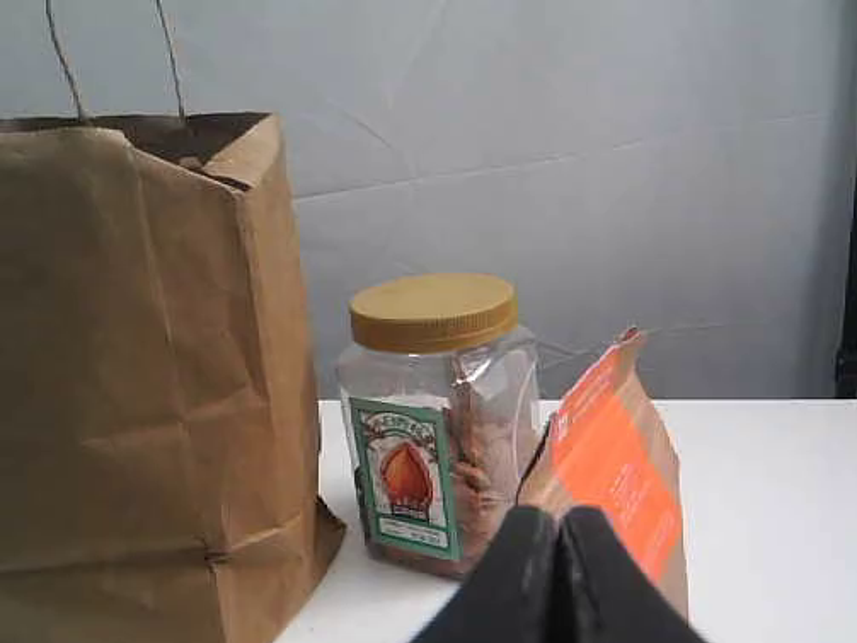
Prompt: Where would you grab the brown pouch @ [617, 468], its left or right side, to pull it out toward the nearest side edge of the image?
Response: right

Prompt: In a selfie-style mirrored version of this photo, is the brown pouch @ [617, 468] on the right side?
Response: no

Prompt: To keep clear of the yellow-lidded jar @ [435, 425], which way should the gripper head, left or right, from the camera's view?
Response: right

